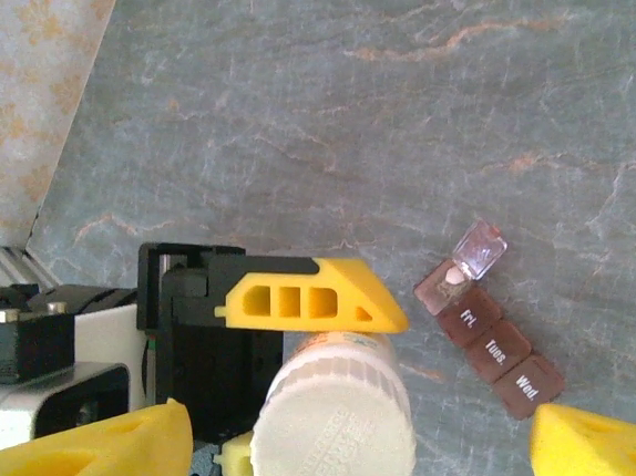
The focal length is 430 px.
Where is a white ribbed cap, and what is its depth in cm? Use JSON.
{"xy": [334, 443], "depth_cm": 10.4}
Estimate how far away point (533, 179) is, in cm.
30.2
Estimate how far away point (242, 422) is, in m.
0.176
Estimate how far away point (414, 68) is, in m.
0.347
